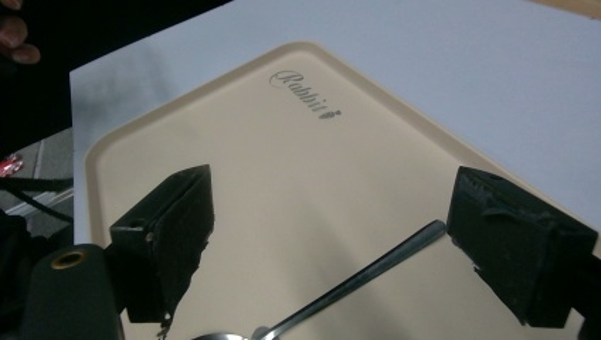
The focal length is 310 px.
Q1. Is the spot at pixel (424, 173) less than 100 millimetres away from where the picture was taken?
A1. no

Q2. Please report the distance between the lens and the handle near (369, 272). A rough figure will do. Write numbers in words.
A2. one hundred eighty-four millimetres

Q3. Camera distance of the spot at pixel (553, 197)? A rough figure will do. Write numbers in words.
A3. one hundred ninety-one millimetres

